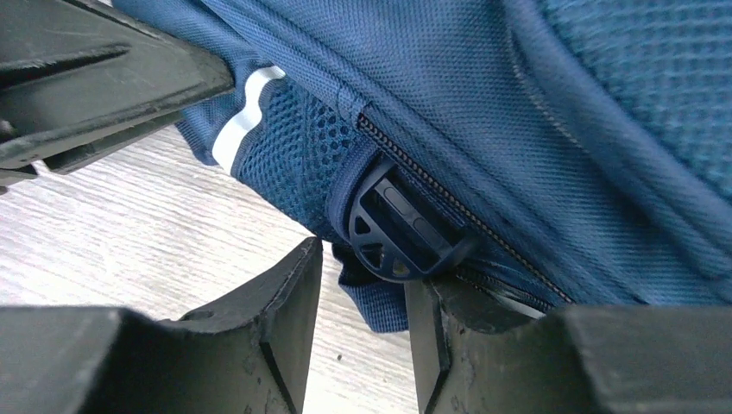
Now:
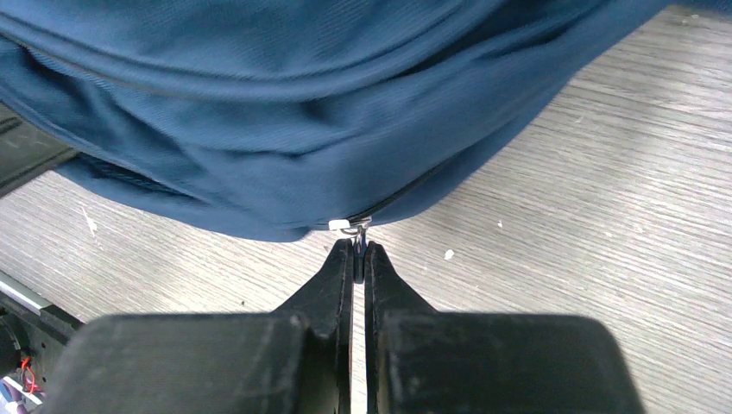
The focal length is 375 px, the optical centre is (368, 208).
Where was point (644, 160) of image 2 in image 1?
out of view
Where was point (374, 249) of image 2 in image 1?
on the gripper
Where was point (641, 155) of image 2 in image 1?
out of view
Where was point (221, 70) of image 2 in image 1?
out of view
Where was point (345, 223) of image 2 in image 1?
moved
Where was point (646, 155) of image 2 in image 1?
out of view
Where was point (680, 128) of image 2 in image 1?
out of view
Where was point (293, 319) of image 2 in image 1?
on the gripper
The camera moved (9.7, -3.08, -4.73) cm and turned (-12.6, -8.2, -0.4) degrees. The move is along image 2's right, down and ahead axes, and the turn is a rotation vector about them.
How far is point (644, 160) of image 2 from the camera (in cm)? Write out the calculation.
In image 1: out of view, so can't triangulate
Estimated depth ≈ 15.0 cm
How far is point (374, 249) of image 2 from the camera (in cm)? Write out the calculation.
In image 1: it moves with the camera, so can't triangulate
Estimated depth ≈ 12.9 cm
